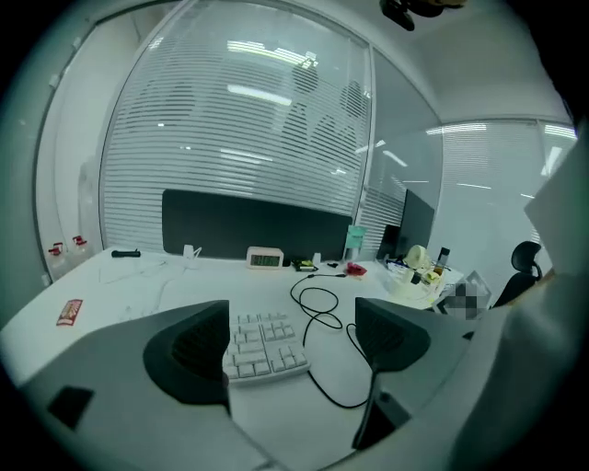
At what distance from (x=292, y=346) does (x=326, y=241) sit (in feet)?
1.614

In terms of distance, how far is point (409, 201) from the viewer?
65.6 cm

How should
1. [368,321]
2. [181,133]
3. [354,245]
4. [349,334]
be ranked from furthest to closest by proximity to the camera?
[354,245]
[181,133]
[349,334]
[368,321]

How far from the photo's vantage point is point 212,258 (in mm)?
493

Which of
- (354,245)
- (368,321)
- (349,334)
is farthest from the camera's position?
(354,245)

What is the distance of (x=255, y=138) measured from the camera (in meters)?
0.486

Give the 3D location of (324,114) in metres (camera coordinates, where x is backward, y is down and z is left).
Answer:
(-0.549, -0.589, -0.143)

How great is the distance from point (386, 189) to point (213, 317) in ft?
3.277

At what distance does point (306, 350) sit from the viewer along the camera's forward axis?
0.752 ft

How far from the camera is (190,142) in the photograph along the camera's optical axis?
39.8cm

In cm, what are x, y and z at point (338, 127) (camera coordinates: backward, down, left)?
(-58.9, -54.7, -21.9)

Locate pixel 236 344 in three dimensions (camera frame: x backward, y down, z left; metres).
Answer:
(-0.191, 0.189, 0.101)

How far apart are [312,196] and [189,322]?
63.4cm

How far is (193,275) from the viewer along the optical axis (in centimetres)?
37.4

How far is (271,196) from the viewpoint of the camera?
0.570 m

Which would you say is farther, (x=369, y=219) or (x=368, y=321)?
(x=369, y=219)

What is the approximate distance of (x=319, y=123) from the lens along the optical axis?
1.822 feet

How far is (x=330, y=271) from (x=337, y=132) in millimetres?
690

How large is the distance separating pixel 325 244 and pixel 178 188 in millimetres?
669

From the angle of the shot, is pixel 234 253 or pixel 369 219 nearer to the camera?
pixel 234 253

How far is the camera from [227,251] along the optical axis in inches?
19.88

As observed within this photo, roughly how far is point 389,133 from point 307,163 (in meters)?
0.665
